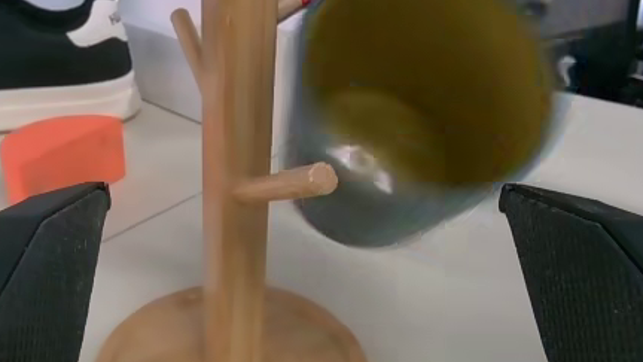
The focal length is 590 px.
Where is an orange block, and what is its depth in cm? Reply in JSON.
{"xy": [54, 154], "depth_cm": 40.6}
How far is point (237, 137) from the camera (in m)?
0.20
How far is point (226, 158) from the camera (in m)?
0.20
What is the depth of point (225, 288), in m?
0.23
